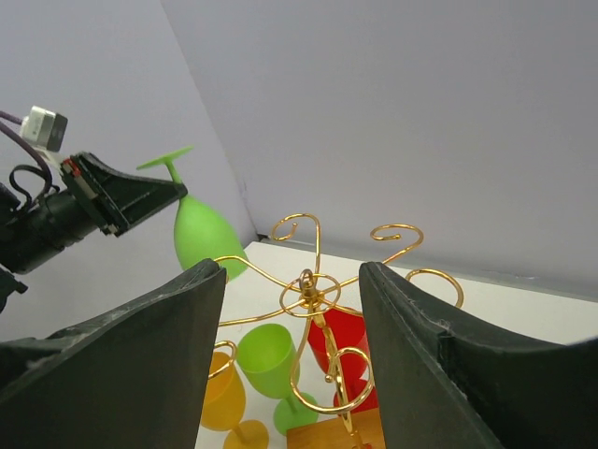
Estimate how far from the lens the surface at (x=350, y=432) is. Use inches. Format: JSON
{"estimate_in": 16.6}

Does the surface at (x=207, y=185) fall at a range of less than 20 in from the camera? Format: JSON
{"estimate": false}

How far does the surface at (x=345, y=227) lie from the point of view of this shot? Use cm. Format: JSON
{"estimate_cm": 90.9}

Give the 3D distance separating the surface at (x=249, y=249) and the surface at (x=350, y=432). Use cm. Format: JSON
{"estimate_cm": 69.8}

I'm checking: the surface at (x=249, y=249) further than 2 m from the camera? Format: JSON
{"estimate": false}

